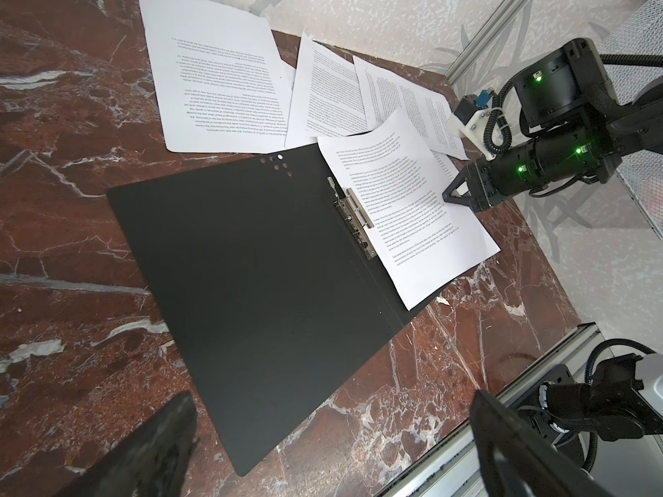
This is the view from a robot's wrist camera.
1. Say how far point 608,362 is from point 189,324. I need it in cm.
Approximately 56.8 centimetres.
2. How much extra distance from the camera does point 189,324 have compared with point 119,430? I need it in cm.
About 5.3 centimetres further away.
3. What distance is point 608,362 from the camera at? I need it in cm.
40.5 centimetres, roughly.
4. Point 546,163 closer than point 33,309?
No
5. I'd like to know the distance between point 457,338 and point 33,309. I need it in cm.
I'd say 50.9 centimetres.
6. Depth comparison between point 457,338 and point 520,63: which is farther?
That would be point 520,63.
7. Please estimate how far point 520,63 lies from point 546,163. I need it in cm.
Around 57.5 centimetres.
